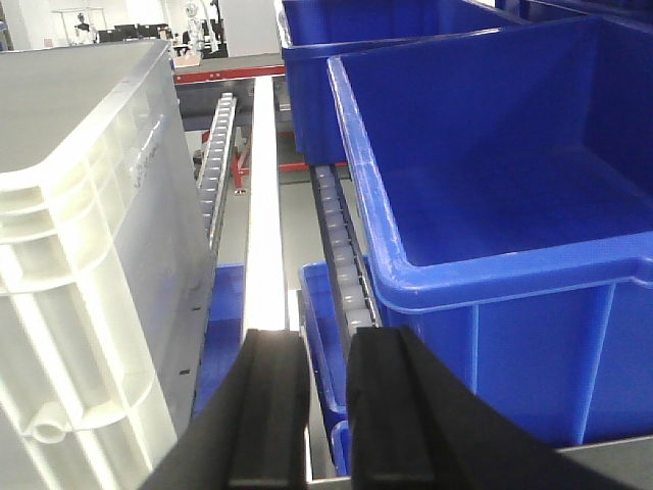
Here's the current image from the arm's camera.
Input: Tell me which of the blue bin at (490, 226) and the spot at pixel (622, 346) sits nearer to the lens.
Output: The spot at pixel (622, 346) is nearer the lens.
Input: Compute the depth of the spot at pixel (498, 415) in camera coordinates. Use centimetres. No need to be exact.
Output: Around 8 centimetres.
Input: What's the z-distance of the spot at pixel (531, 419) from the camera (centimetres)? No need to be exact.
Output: It's 31 centimetres away.
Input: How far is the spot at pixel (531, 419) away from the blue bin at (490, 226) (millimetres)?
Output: Close to 280 millimetres.
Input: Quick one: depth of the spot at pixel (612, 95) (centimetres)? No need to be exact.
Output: The depth is 61 centimetres.
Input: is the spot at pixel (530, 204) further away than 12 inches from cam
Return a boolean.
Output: true
